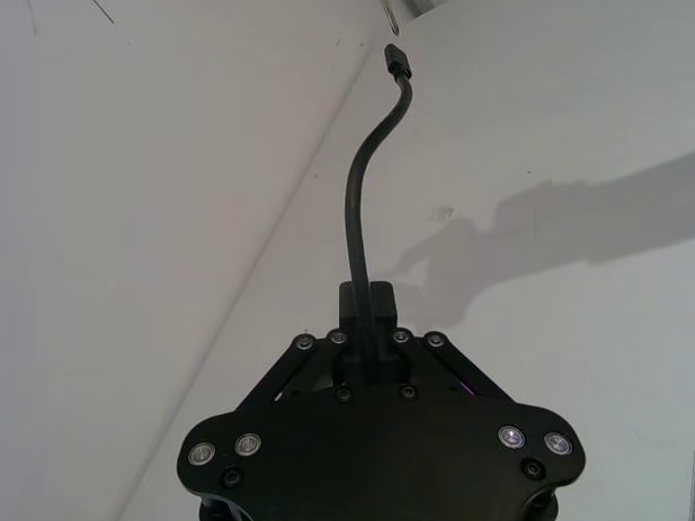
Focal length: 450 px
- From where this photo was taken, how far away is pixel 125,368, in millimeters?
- 513 mm or so.
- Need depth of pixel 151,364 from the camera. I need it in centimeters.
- Around 53.6 cm.
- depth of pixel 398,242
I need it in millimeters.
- The camera is 443 mm from pixel 398,242.
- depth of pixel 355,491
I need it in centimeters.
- 8.9 cm from the camera.
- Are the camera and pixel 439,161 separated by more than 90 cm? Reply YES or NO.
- NO
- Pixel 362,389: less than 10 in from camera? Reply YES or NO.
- YES
